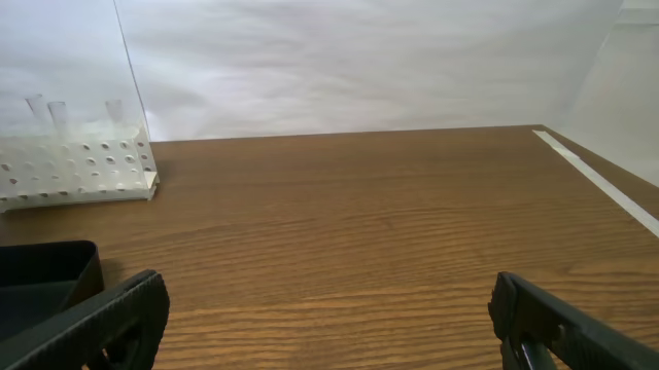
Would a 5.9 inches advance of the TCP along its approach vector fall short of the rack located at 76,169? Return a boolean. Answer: True
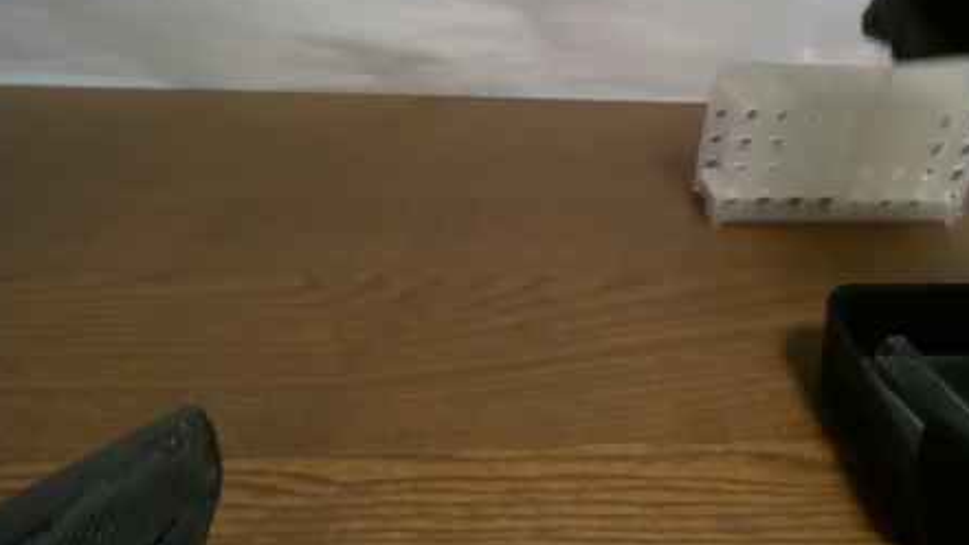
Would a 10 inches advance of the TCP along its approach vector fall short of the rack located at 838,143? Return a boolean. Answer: True
